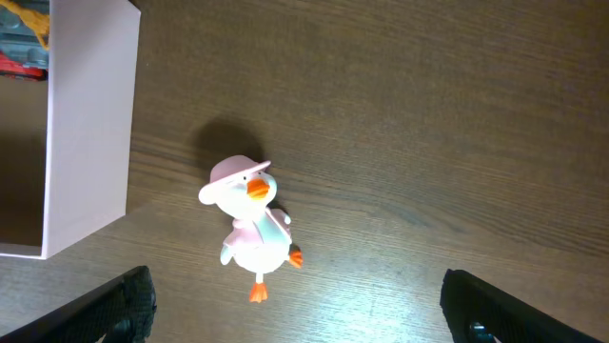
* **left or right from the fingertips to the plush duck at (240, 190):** left
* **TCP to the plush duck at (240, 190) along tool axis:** 148 millimeters
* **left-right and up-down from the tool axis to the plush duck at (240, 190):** 50 millimeters left, then 47 millimeters down
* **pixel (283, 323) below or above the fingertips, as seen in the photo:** below
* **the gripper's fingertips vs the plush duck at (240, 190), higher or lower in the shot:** lower
